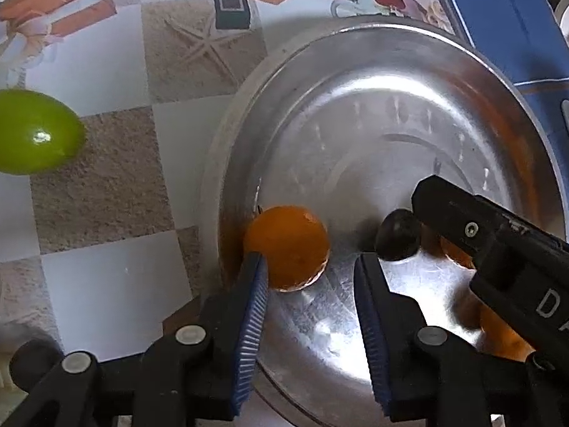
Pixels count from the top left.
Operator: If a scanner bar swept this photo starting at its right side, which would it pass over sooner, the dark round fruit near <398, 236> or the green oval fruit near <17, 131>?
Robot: the dark round fruit
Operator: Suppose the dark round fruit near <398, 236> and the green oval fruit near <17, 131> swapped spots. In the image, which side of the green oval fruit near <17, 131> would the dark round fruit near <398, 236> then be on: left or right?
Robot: left
